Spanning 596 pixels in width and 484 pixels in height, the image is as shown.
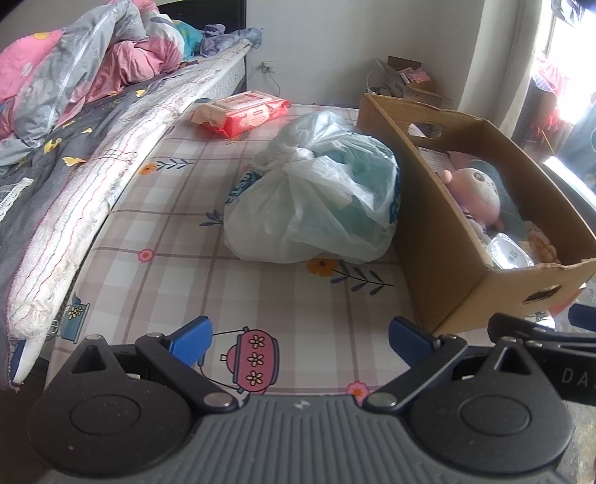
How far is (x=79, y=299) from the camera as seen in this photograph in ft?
0.805

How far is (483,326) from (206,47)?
1.550m

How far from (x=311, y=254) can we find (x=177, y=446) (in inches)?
9.67

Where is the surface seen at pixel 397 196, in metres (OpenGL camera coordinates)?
(0.096, 0.057, -0.262)

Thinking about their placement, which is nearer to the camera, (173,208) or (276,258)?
(276,258)

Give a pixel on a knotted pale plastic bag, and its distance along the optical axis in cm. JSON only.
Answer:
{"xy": [317, 201], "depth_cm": 26.2}

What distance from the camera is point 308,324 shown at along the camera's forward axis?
0.866 ft

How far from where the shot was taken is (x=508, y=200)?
33.4cm

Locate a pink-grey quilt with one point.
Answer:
[75, 67]

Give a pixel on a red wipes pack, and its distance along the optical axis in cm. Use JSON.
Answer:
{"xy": [246, 112], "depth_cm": 49.1}

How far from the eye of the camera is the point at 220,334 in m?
0.250

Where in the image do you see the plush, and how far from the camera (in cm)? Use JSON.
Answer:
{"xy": [473, 194], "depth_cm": 32.2}

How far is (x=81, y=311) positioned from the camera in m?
0.237

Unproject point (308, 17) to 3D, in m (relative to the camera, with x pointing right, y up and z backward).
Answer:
(0.050, 1.586, -1.358)

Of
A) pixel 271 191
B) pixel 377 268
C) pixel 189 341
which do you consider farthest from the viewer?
pixel 377 268

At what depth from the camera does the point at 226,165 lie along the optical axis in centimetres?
43.7

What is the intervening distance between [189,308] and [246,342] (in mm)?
71

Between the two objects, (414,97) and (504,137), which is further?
(414,97)

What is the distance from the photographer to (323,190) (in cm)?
25.9

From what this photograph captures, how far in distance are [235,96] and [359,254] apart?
18.95 inches

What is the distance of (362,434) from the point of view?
4.9 cm

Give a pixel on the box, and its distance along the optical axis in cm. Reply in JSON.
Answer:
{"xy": [440, 238], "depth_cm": 23.3}
